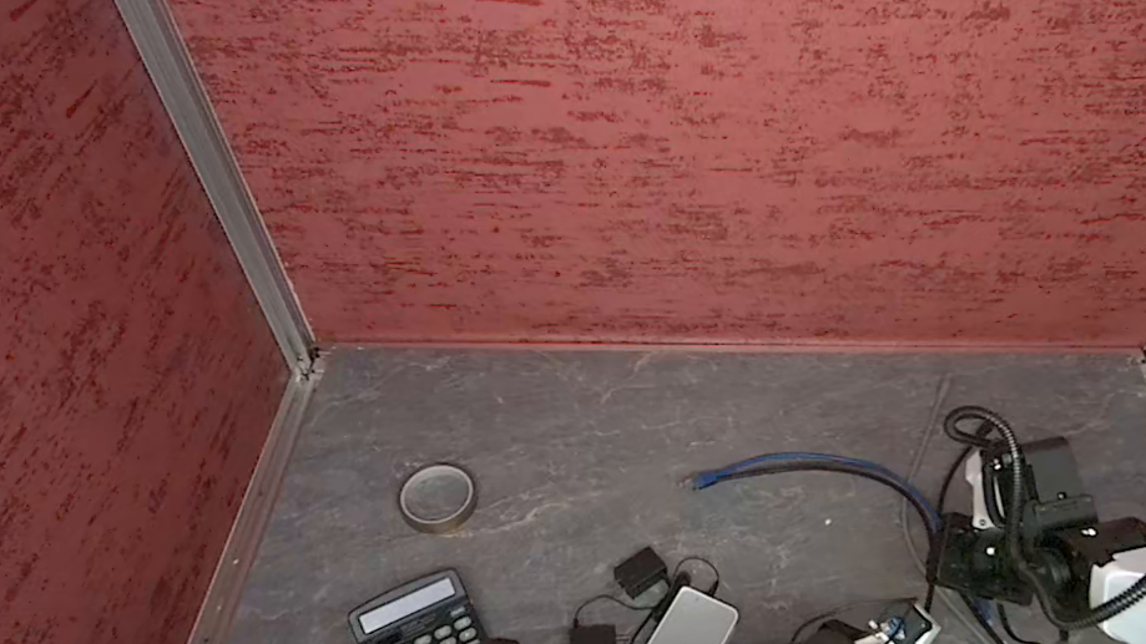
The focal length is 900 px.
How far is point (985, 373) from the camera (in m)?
1.22
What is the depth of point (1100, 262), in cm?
116.8
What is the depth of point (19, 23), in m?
0.75
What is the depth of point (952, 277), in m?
1.18
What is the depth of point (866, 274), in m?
1.18
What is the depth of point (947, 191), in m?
1.07
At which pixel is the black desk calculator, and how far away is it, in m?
(427, 627), 0.944 m
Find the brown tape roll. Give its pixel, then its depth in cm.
(437, 497), 108.4 cm
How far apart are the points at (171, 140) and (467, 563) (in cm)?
56.2
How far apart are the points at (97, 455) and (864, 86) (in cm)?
85.2
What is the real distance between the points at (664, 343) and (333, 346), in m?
0.46
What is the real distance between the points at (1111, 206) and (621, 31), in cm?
62.5
